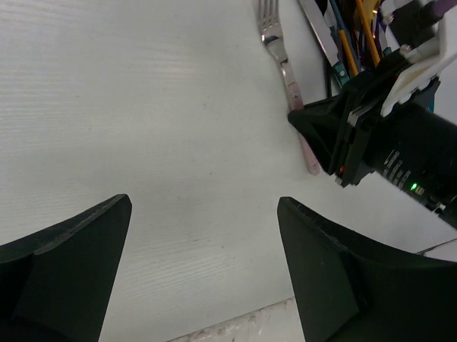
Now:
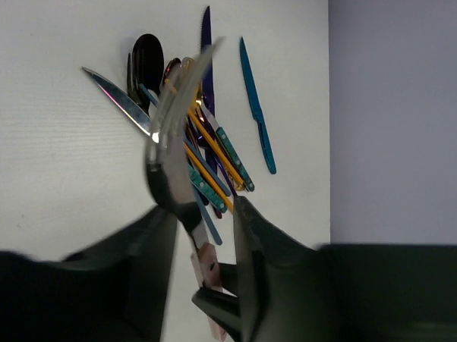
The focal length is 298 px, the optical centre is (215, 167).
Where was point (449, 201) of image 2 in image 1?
out of view
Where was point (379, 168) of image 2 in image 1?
out of view
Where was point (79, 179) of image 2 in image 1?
[254, 73]
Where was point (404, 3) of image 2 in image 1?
out of view
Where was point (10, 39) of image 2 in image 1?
out of view
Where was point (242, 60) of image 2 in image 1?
out of view
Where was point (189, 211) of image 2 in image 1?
moved
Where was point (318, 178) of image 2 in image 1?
out of view
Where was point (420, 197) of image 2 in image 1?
out of view
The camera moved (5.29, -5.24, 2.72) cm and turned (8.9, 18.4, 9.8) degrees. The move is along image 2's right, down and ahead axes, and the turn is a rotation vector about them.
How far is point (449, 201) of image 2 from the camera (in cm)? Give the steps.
Same point in image 1: out of view, so can't triangulate
Depth by eye ≈ 55.3 cm
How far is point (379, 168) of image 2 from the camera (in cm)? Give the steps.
Same point in image 1: out of view, so can't triangulate
Depth by eye ≈ 62.9 cm
